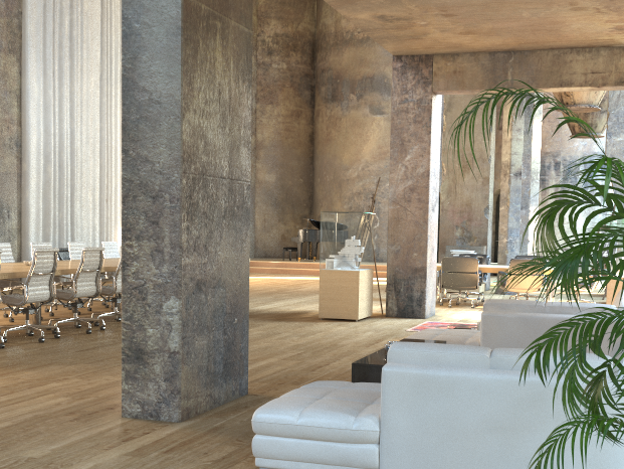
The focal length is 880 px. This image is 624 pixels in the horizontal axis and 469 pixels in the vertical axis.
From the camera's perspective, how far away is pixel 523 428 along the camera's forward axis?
410 cm

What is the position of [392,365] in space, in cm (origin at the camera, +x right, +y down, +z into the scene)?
(40, 65, 435)

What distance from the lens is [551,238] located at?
3288mm

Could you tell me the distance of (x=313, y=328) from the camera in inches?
452

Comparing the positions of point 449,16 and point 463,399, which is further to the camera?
point 449,16

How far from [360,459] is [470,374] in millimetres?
713

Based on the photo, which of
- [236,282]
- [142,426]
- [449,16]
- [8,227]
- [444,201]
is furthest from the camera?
[444,201]

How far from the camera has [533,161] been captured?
2303 centimetres

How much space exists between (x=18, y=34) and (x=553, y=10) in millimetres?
11267

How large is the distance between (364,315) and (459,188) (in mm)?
7889

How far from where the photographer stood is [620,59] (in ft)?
39.9

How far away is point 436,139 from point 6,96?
8.73 m

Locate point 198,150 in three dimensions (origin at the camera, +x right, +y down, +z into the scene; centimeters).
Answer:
(-76, -55, 599)

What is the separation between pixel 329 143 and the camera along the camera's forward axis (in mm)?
28196

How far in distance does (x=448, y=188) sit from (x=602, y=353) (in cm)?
1682

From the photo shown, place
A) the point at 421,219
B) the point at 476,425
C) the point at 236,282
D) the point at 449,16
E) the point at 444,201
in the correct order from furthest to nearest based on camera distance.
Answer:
the point at 444,201, the point at 421,219, the point at 449,16, the point at 236,282, the point at 476,425

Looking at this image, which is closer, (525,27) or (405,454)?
(405,454)

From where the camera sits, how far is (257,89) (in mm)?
28740

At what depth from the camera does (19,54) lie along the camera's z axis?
1770cm

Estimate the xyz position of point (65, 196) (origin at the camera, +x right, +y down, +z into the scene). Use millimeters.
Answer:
(-5128, -765, 18717)

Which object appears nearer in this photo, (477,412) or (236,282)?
(477,412)

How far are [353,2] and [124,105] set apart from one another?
196 inches

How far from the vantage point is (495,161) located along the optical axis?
26.8m
